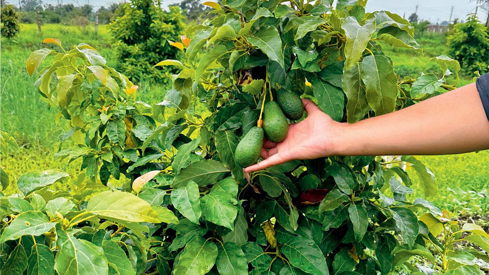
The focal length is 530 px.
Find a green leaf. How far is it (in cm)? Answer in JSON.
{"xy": [122, 207], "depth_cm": 91.7}
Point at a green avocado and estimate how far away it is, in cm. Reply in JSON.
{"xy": [249, 148], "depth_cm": 108.2}
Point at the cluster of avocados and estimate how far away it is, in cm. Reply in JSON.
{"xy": [270, 126], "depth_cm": 111.2}
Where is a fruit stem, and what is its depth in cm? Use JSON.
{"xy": [263, 106], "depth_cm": 113.5}
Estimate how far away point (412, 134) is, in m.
1.09
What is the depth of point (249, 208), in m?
1.28
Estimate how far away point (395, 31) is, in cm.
110.4
